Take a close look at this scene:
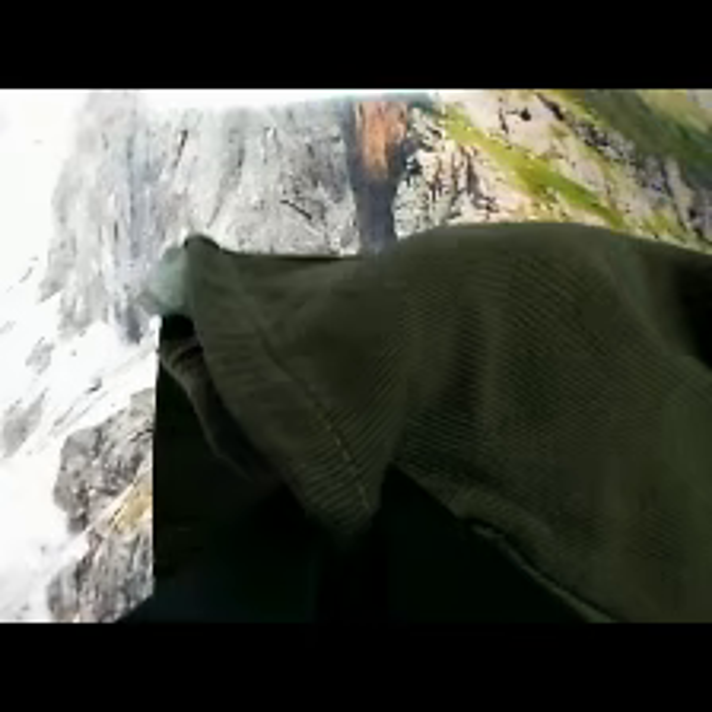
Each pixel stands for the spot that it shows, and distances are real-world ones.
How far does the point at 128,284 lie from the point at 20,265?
0.048 metres

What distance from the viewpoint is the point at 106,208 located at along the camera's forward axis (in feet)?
1.160

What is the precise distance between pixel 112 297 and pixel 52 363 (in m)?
0.041

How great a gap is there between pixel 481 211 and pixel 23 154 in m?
0.224

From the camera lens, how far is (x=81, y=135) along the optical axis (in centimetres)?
34.9

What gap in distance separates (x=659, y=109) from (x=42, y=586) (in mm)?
407

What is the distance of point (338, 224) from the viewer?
0.380 m

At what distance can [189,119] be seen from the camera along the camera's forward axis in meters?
0.360

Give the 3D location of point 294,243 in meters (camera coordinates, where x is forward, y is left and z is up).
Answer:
(0.375, 0.018, 0.062)

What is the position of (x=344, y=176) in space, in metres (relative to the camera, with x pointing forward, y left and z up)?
(0.380, -0.007, 0.096)

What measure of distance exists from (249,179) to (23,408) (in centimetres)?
15.1

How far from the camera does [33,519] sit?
1.166 feet

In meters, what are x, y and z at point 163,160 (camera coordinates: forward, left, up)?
(0.358, 0.079, 0.098)

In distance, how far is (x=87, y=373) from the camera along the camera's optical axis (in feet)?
1.167

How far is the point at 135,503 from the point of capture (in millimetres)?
366

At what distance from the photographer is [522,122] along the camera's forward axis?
0.402 meters

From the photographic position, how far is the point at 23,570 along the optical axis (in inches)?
14.03

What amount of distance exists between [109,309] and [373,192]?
0.464ft
